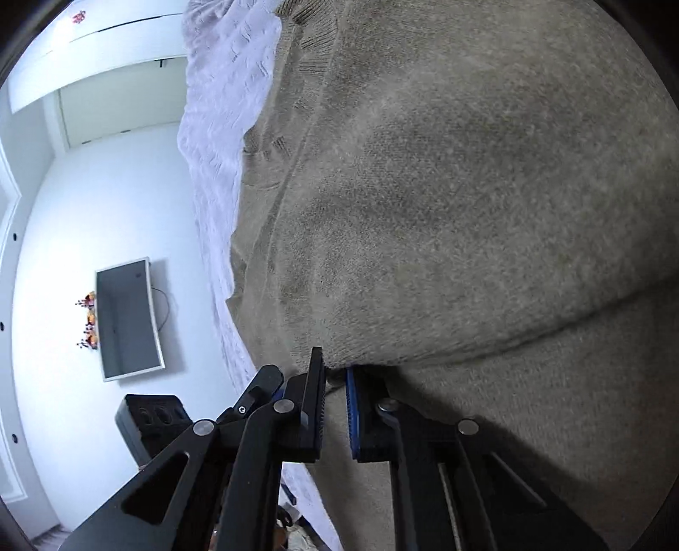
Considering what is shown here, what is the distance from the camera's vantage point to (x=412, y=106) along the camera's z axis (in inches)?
2.61

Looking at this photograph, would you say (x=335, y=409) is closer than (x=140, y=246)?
Yes

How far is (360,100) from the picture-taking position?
0.090m

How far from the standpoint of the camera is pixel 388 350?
9.6 centimetres

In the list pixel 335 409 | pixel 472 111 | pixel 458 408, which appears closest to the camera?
pixel 472 111

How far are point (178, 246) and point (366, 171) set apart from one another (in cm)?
181.5

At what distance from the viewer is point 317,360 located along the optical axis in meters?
0.114

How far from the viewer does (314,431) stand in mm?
74

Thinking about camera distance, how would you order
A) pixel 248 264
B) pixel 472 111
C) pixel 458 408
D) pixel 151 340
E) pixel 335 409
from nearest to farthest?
pixel 472 111
pixel 458 408
pixel 335 409
pixel 248 264
pixel 151 340

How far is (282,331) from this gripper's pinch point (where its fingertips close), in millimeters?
58

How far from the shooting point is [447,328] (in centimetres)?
7.5

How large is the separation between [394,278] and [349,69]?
95 mm

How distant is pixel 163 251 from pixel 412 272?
184.8 centimetres

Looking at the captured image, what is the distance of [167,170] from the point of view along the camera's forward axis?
1.711m

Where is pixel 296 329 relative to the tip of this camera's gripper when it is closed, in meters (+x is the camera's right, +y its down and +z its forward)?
(-0.023, -0.012, 0.027)

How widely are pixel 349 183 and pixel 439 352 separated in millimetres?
71

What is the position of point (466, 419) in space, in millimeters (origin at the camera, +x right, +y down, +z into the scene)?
(43, 43, 69)

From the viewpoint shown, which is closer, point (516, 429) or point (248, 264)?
point (516, 429)

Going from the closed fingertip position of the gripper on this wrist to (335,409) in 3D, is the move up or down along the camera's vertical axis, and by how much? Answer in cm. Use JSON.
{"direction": "down", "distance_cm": 4.0}

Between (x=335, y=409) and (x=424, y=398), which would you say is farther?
(x=335, y=409)

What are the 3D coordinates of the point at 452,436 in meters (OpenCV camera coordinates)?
(0.036, 0.045, 0.064)

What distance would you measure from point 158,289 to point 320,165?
5.502ft

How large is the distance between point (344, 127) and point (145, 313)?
1.629 metres

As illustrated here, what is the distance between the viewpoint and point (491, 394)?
0.230 feet

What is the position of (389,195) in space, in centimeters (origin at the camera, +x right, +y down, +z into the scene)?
(1.9, -3.2, 8.5)

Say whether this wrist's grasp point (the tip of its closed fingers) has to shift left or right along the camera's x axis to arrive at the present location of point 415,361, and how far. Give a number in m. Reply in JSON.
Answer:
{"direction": "right", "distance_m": 0.029}

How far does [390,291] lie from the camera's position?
92 mm
